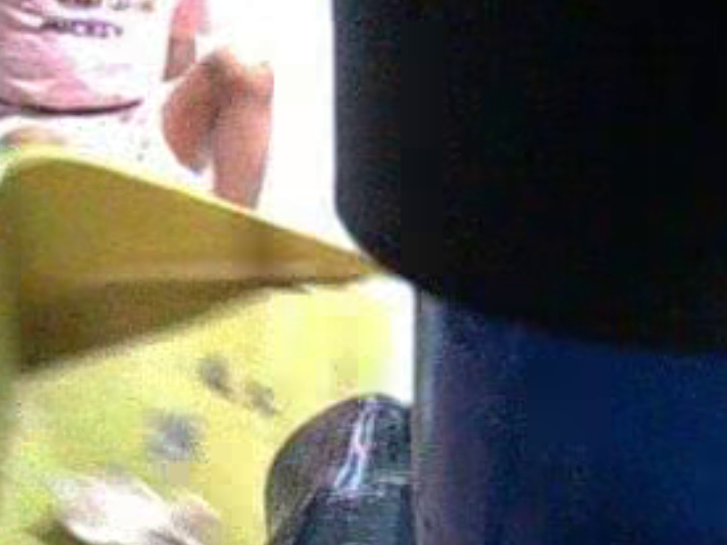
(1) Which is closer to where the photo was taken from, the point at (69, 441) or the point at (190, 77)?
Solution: The point at (69, 441)
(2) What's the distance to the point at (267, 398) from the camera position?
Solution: ~663 mm
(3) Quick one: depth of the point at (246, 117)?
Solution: ~1098 mm
